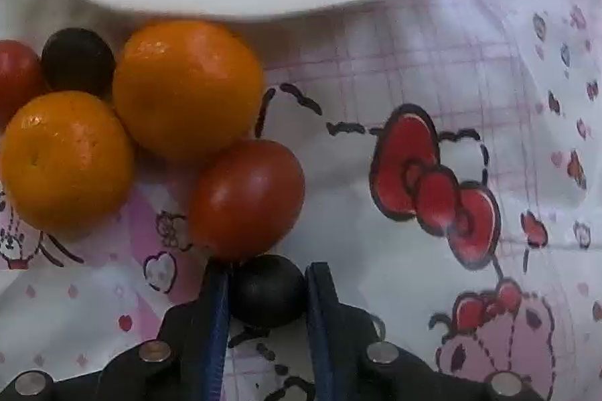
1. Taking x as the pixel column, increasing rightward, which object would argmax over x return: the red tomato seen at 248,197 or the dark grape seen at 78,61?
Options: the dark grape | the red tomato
the red tomato
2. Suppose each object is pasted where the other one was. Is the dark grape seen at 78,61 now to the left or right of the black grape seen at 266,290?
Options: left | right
right
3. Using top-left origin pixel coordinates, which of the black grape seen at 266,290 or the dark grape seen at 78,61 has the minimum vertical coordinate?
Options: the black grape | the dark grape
the dark grape
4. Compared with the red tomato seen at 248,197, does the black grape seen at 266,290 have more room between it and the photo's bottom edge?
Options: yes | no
no
